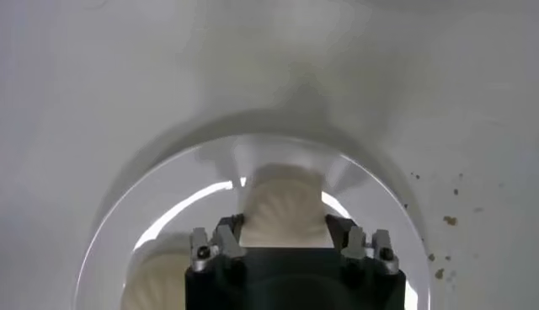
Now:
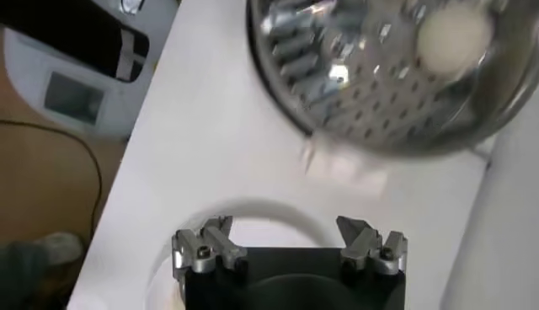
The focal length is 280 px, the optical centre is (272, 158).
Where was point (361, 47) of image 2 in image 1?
out of view
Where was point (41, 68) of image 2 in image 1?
out of view
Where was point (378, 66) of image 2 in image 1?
out of view
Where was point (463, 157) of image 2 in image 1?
out of view
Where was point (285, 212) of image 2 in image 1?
[297, 114]
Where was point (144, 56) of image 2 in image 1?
out of view
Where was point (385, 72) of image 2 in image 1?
out of view
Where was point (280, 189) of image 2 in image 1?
[279, 76]
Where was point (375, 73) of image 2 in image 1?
out of view
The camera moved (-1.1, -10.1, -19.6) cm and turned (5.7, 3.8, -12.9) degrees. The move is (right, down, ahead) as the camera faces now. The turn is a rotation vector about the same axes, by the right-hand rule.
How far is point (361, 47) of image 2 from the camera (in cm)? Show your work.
Match in image 1: out of view, so can't triangulate
Depth: about 31.9 cm
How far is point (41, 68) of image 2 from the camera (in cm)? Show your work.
Match in image 1: out of view, so can't triangulate
Depth: about 87.5 cm
